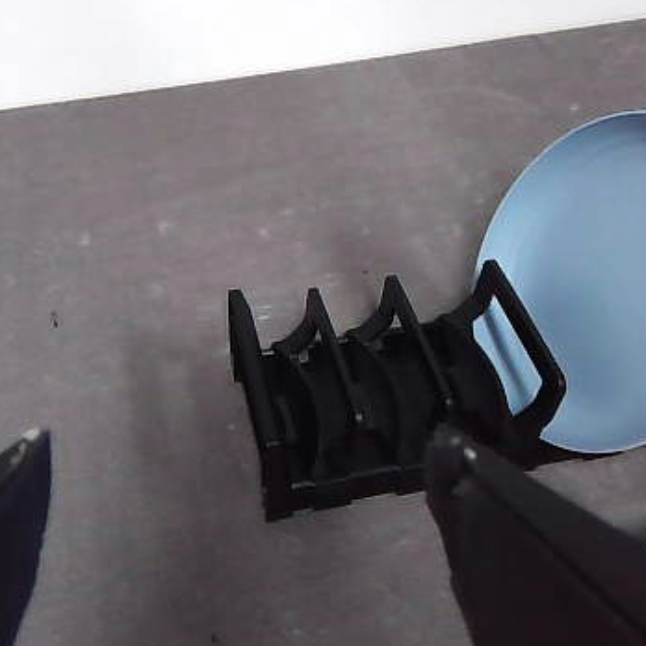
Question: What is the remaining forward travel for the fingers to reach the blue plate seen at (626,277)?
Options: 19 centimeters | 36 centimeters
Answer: 36 centimeters

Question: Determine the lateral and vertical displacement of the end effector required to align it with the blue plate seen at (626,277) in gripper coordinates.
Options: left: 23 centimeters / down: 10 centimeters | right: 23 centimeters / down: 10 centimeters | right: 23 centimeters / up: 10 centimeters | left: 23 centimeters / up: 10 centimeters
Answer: right: 23 centimeters / down: 10 centimeters

